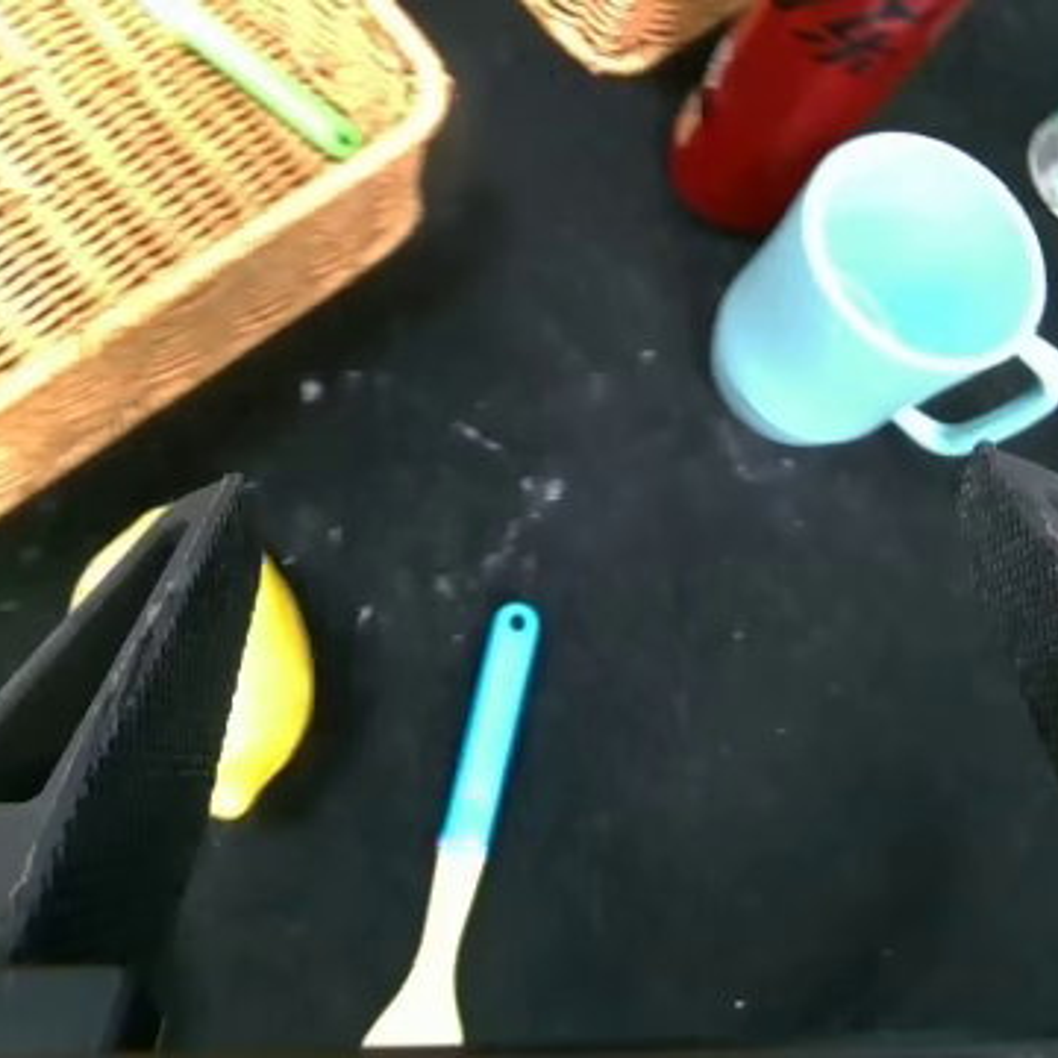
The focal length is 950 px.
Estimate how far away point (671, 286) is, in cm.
37.1
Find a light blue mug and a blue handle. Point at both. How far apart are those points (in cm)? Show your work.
Light blue mug: pixel (839, 339), depth ~ 28.4 cm
Blue handle: pixel (512, 627), depth ~ 31.0 cm
Gap across the image ~ 13.2 cm
Depth gap = 31.0 - 28.4 = 2.6 cm
Distance = sqrt(gap across the image**2 + depth gap**2) = sqrt(13.2**2 + 2.6**2) = 13.5 cm
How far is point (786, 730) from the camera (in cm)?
33.6
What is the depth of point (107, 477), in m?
0.307
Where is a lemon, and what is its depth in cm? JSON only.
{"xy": [271, 703], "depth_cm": 25.6}
